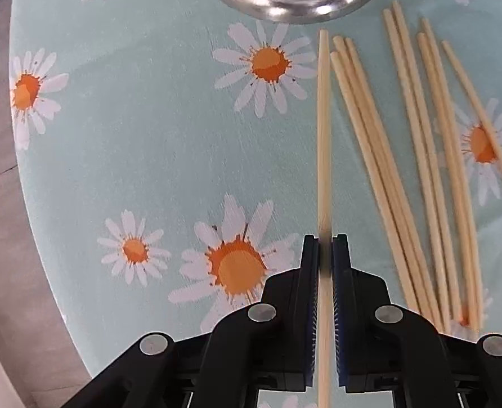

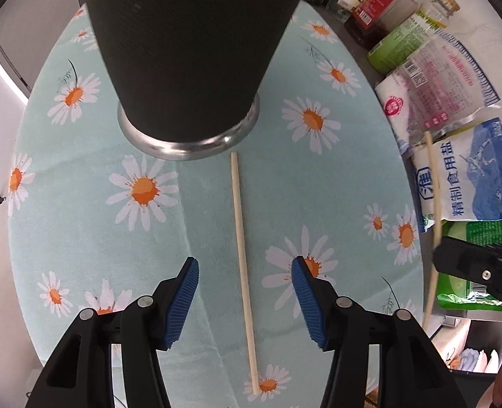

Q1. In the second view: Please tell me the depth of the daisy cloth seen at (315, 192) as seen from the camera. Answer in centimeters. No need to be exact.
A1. The camera is 17cm from the daisy cloth seen at (315, 192).

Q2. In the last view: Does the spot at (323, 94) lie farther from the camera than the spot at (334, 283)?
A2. yes

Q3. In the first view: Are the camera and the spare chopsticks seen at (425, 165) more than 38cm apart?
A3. no

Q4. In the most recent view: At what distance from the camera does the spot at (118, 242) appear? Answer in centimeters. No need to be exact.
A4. Looks like 12cm.

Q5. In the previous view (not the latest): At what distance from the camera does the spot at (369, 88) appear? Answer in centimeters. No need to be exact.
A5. The camera is 17cm from the spot at (369, 88).

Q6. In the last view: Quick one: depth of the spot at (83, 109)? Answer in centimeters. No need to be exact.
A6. The camera is 13cm from the spot at (83, 109).

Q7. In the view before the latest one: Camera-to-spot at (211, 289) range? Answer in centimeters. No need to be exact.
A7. 17cm or so.

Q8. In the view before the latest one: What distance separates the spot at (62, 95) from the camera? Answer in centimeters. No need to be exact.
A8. Roughly 17cm.

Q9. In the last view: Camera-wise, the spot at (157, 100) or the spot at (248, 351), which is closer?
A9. The spot at (157, 100) is nearer the lens.

